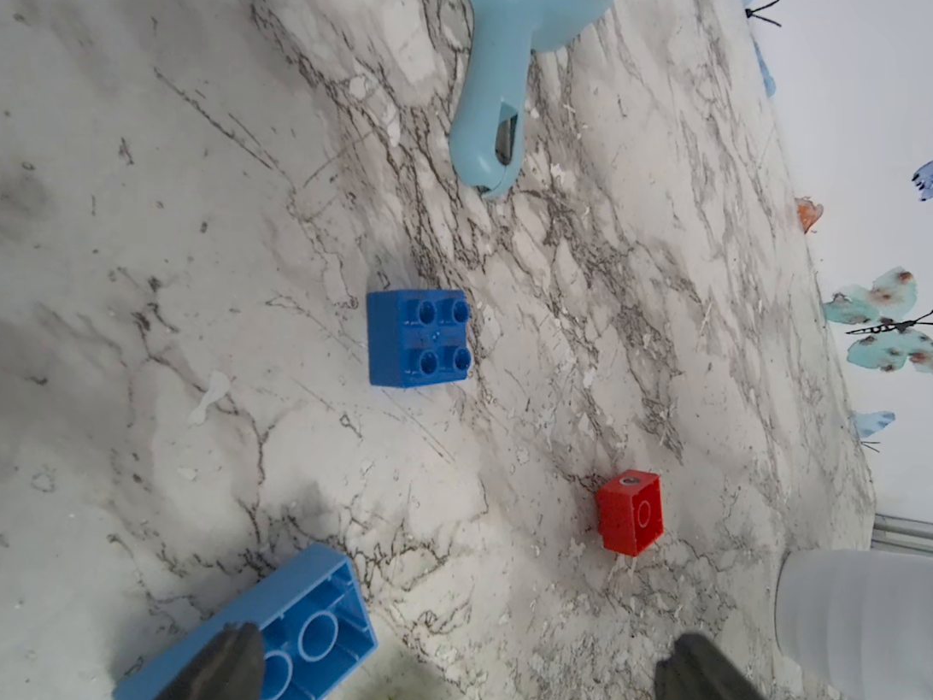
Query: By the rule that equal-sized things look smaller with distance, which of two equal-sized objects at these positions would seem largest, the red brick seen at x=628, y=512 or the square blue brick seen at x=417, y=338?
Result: The square blue brick.
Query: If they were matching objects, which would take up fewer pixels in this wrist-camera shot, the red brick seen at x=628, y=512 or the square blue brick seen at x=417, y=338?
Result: The red brick.
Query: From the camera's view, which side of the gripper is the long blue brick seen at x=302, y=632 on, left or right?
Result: Left.
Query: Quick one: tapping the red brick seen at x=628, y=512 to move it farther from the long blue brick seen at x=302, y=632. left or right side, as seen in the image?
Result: Left.
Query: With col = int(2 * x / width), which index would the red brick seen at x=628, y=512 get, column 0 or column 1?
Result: Column 1.
